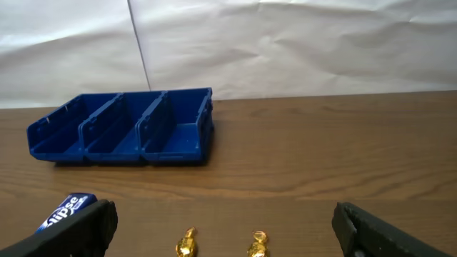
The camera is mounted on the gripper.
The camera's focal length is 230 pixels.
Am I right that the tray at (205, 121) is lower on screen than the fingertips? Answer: no
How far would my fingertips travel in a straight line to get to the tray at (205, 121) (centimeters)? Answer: 31.0
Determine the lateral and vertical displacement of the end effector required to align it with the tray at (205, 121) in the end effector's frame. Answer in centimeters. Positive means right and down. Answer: (-4.3, 10.4)
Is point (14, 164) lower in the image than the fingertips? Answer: no
